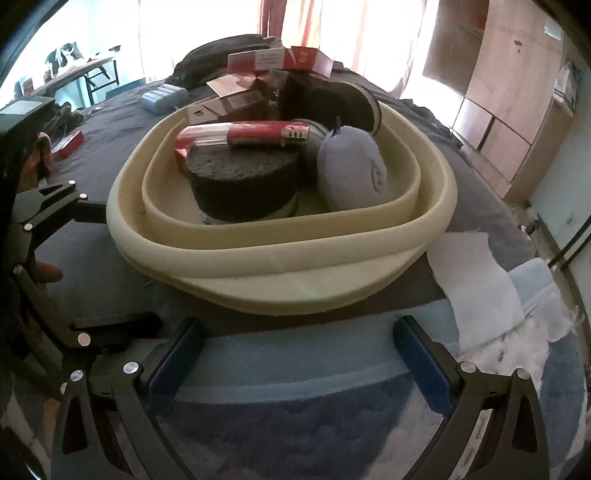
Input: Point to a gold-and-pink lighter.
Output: No gold-and-pink lighter visible.
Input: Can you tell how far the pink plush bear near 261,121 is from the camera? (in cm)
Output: Pink plush bear not found.
